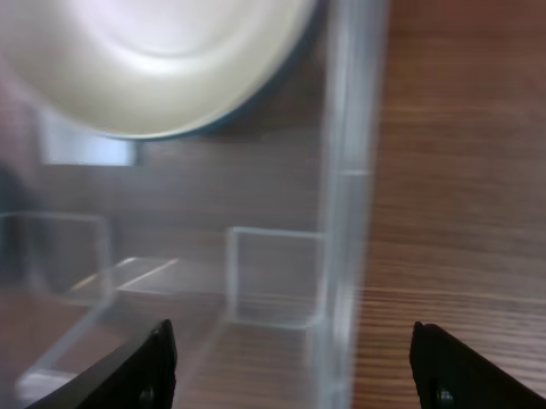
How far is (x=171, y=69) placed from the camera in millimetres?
236

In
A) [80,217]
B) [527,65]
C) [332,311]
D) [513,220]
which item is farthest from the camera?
[80,217]

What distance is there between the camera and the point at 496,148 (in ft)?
0.734

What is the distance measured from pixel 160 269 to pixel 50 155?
119mm

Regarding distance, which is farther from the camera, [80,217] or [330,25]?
[80,217]

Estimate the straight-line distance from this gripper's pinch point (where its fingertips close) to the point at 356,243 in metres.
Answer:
0.169

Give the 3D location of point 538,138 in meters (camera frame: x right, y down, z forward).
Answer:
(0.167, -0.042, 0.217)

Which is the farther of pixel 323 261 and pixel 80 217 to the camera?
pixel 80 217

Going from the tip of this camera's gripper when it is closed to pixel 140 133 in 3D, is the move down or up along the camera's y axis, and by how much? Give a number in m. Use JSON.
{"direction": "up", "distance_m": 0.075}

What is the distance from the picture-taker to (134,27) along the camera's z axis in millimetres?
245

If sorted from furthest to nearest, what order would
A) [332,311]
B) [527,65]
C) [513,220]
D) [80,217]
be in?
[80,217] → [332,311] → [513,220] → [527,65]

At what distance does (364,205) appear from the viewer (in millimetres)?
249

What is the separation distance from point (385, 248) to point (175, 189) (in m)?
0.156

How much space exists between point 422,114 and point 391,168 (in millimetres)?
40

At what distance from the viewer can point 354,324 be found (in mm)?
269

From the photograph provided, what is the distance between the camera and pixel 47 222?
11.92 inches

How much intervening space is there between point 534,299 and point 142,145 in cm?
29.4

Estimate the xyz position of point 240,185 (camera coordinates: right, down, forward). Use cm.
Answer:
(-2.2, -1.3, 26.3)

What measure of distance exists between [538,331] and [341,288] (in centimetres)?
14.1

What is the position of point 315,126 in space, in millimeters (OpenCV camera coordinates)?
(29, -52, 244)

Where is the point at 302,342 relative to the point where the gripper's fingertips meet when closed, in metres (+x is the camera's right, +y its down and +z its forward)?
(0.015, 0.071, 0.187)

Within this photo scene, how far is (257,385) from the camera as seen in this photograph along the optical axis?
0.298 m

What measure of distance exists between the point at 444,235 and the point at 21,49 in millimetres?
315

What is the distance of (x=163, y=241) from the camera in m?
0.286

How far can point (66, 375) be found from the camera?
0.334 metres

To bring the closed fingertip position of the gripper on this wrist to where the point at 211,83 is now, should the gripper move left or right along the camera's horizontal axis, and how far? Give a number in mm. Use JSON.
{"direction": "left", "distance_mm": 45}

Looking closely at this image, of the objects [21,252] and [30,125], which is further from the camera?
[21,252]
